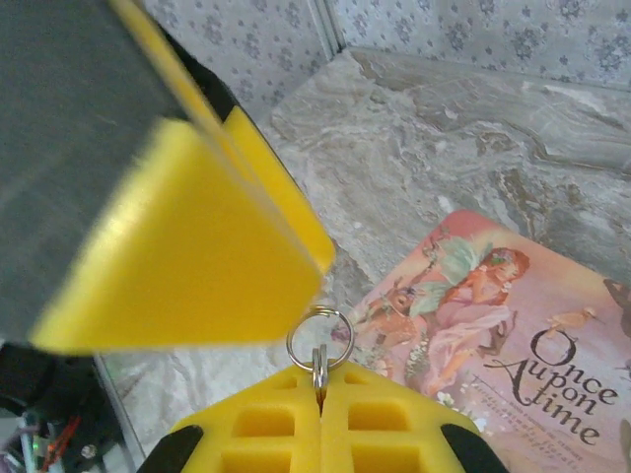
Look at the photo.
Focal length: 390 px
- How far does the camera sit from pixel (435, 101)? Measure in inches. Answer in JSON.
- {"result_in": 24.0}
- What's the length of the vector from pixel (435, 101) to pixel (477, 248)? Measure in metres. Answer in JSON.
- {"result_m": 0.361}
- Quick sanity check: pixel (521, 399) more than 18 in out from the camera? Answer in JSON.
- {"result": false}
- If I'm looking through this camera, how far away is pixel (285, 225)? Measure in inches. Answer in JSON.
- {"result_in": 2.7}
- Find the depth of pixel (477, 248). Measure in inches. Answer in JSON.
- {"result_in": 13.1}
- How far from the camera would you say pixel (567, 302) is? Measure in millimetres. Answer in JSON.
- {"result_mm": 282}
